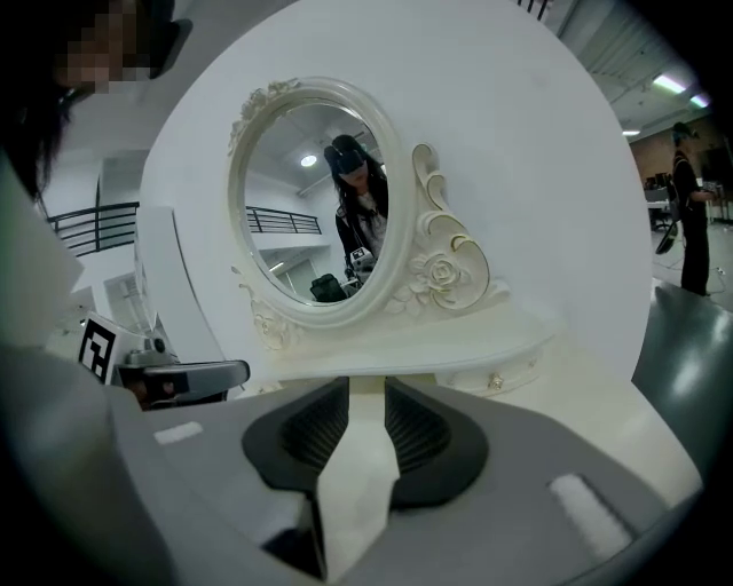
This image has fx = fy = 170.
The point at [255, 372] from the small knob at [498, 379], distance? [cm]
around 58.5 cm

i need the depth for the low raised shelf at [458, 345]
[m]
around 0.247 m

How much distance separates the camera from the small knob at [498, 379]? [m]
around 0.196 m

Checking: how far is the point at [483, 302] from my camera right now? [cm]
around 28.7 cm

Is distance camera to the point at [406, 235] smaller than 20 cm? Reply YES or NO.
NO

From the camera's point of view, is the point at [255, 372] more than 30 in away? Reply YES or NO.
NO

